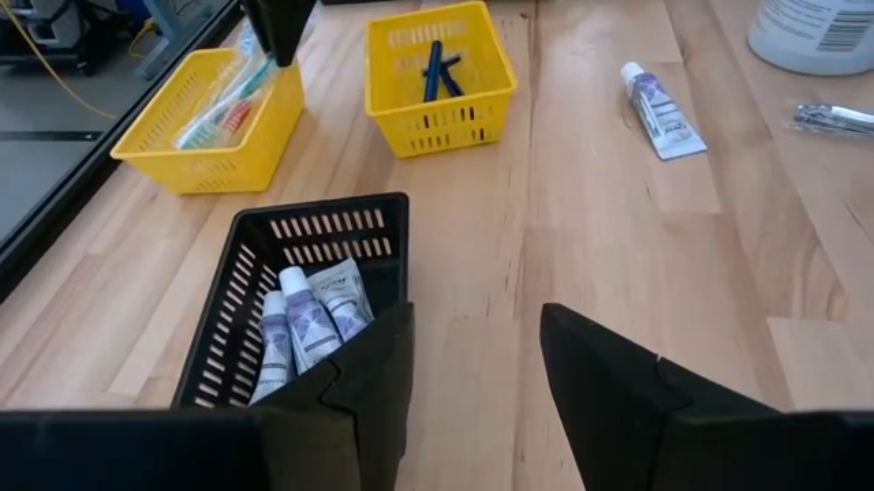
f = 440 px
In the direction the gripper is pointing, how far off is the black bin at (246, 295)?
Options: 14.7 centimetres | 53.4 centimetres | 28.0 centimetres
14.7 centimetres
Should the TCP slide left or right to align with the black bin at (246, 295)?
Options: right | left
left
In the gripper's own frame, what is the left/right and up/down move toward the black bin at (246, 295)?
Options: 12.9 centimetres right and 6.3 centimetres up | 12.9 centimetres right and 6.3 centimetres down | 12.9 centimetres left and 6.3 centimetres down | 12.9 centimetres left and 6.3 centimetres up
12.9 centimetres left and 6.3 centimetres down
